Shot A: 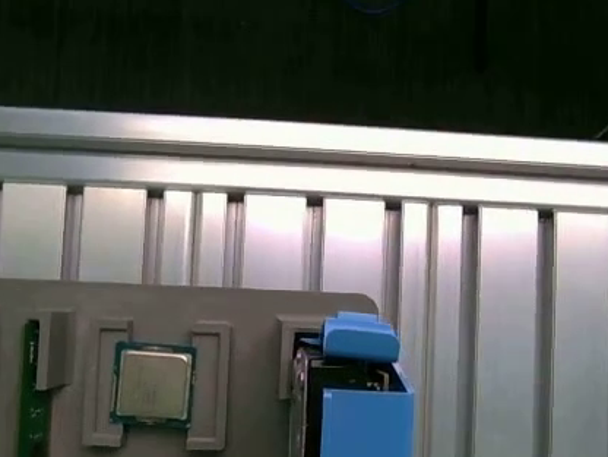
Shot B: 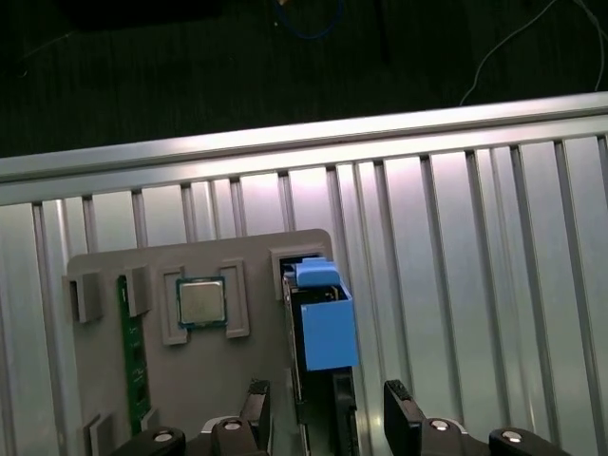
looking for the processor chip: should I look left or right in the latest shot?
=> Left
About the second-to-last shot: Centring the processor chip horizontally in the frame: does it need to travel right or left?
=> Right
